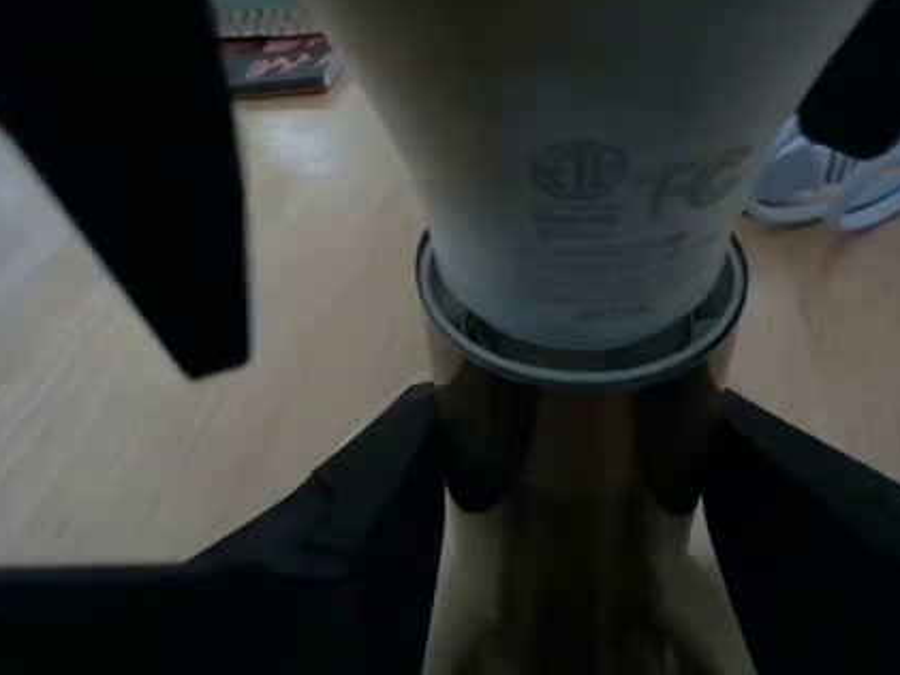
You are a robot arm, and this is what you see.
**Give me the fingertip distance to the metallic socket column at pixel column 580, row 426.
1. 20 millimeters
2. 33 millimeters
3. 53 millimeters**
2

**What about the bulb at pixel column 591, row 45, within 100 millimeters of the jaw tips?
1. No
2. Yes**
2

